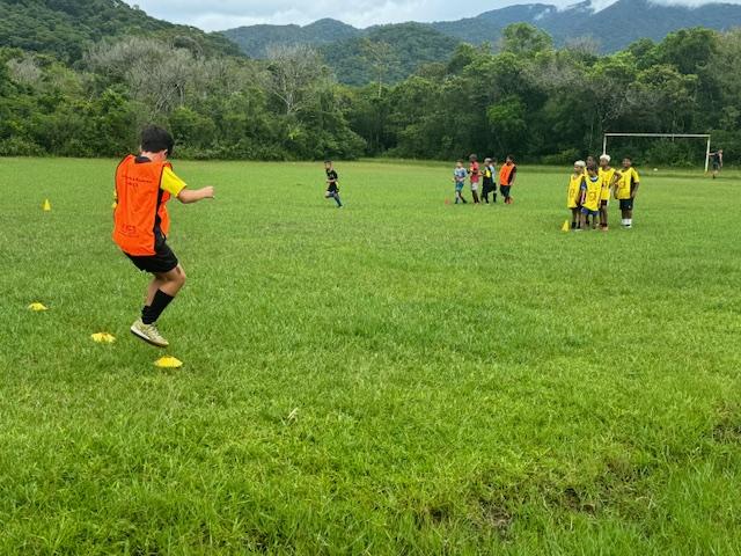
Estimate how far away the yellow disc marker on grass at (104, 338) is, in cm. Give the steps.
Edge pixels: (90, 336), (115, 338)
Real size ~ 22.4 cm
Apparent size = sqrt((115 - 90)**2 + (338 - 336)**2) = 25 px
Focal length ~ 670 px
Distance = focal length * real size / apparent size = 670 * 22.4 / 25 = 600.3 cm
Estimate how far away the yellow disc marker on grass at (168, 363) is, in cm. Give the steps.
Edge pixels: (154, 362), (182, 363)
Real size ~ 23.0 cm
Apparent size = sqrt((182 - 154)**2 + (363 - 362)**2) = 28 px
Distance = focal length * real size / apparent size = 670 * 23.0 / 28 = 550.4 cm
